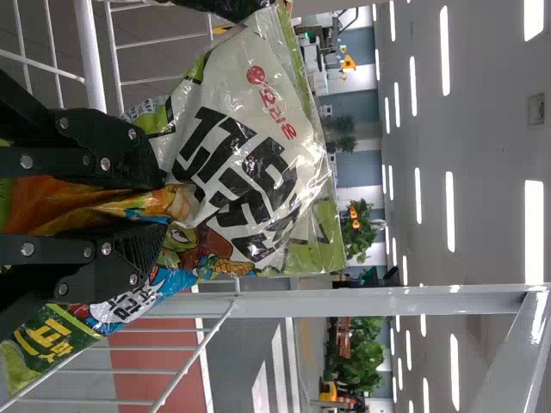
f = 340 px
Q1. Give me the depth of the point at (516, 369). Give it in mm. Tell me briefly.
A1. Roughly 141 millimetres from the viewpoint.

Q2. Give me the depth of the point at (501, 389). Give it in mm. Tell me briefly.
A2. Approximately 130 millimetres.

Q3. I'm wondering how far the point at (229, 300) is from the point at (533, 302). Give it in mm. Tell me briefly.
A3. 198 millimetres or so.

Q4. depth of the point at (157, 309) relative to the point at (536, 375), how much more
Give it in mm. Tell me briefly.
A4. About 122 millimetres further away.

